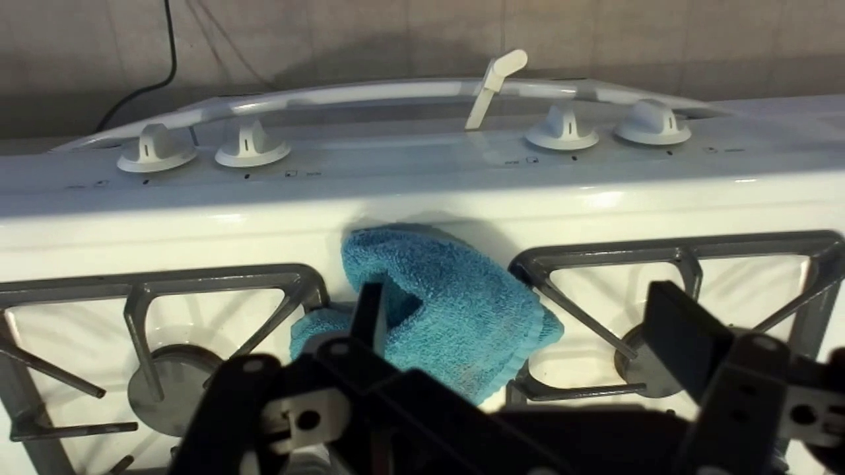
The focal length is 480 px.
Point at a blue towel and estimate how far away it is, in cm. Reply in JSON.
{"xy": [471, 322], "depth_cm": 28.7}
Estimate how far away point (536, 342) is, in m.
0.334
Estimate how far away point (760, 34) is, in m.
1.151
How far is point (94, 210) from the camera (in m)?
0.336
